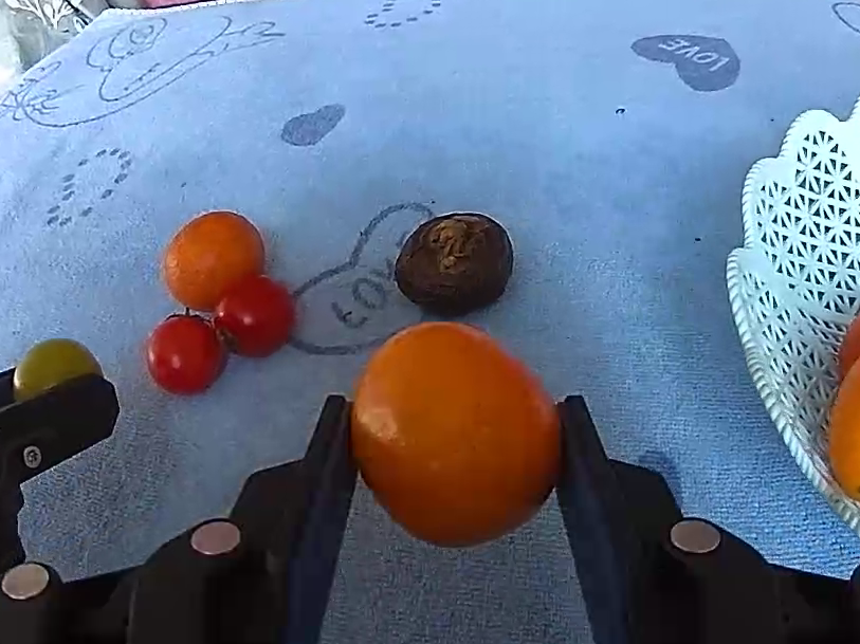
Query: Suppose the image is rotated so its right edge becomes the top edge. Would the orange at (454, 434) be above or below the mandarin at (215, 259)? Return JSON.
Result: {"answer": "above"}
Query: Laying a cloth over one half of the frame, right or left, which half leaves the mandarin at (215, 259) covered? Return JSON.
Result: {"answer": "left"}
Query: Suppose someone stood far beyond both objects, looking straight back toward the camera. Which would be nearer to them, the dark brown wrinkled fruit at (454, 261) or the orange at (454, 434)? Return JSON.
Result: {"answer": "the dark brown wrinkled fruit"}
